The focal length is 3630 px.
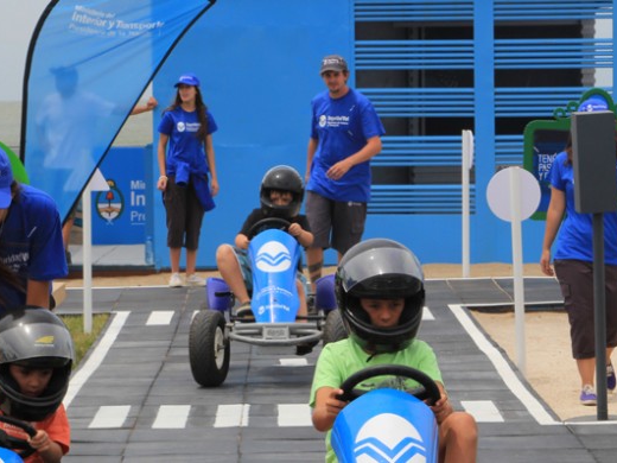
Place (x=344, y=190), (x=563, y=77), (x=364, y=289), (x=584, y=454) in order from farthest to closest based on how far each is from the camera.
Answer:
1. (x=563, y=77)
2. (x=344, y=190)
3. (x=584, y=454)
4. (x=364, y=289)

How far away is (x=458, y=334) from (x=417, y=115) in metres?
11.3

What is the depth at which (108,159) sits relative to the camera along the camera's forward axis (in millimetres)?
38591

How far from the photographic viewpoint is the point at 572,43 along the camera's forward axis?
120ft

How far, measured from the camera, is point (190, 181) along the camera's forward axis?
1212 inches

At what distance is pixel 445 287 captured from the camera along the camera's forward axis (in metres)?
31.4

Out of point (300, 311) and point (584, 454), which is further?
point (300, 311)

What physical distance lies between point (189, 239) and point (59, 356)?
1988cm

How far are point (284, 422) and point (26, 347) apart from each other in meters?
7.46

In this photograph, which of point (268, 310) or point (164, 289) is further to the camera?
point (164, 289)

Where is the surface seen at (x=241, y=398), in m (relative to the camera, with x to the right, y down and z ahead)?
(-0.37, 0.92, 20.06)

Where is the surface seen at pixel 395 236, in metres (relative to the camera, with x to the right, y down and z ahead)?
(0.87, 0.05, 36.11)

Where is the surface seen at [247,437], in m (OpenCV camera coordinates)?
(-0.29, 0.99, 17.46)

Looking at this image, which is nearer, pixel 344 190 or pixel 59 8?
pixel 59 8

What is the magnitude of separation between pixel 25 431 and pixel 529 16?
26080 mm

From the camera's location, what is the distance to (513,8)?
3662 centimetres

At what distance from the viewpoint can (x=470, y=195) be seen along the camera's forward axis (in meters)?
36.6

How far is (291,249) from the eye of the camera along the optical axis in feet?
70.3

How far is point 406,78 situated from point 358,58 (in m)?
3.57

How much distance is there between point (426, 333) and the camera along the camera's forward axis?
1016 inches

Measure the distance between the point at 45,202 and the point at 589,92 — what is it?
2305 centimetres

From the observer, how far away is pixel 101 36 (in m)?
19.5

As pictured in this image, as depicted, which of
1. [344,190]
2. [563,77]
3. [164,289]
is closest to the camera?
[344,190]
